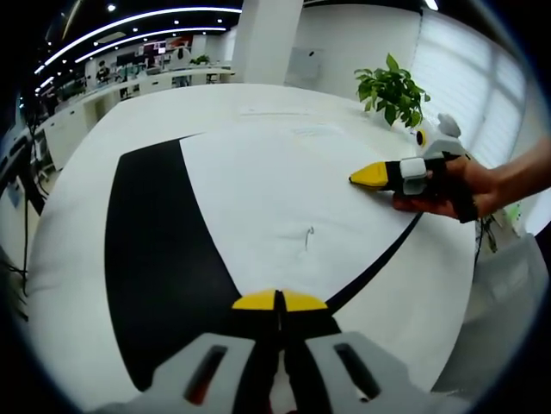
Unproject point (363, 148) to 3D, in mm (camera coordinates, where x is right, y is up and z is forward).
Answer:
(183, 124, 343)

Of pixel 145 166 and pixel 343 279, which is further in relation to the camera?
pixel 145 166

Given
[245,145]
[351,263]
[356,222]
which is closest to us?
[351,263]

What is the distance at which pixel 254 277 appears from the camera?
0.127 m

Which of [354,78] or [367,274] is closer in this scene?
[367,274]

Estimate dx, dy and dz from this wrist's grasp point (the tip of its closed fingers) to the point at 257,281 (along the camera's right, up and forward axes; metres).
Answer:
(-0.018, 0.004, 0.010)

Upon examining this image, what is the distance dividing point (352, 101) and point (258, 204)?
149.1 centimetres

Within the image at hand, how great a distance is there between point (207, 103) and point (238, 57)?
8.699 ft

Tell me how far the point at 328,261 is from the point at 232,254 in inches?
3.13

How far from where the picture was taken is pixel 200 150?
0.241m

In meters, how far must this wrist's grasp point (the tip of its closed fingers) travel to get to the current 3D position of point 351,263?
0.069

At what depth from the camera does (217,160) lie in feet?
0.742

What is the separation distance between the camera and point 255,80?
90.07 inches

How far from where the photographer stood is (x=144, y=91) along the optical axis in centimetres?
130.1

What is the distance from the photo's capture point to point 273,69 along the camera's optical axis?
2.286 meters

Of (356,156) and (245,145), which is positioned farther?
(356,156)

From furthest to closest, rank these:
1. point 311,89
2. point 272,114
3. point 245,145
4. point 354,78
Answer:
1. point 311,89
2. point 354,78
3. point 272,114
4. point 245,145

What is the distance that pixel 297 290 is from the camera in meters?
0.124

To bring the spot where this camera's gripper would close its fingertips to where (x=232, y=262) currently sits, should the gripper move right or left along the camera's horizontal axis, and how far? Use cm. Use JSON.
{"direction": "left", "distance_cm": 3.8}

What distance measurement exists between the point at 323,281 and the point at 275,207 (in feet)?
0.281

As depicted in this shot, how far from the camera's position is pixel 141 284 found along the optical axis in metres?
0.103

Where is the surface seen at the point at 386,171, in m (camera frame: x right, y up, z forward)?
(0.130, 0.043, 0.187)

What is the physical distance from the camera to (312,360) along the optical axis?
0.045 m

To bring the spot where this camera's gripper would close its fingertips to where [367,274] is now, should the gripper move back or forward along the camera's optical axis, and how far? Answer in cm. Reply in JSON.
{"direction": "forward", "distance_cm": 3.0}

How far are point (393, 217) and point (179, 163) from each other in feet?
0.946

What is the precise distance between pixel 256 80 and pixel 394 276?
2988mm

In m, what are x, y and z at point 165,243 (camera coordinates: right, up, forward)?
(-0.097, -0.031, 0.133)
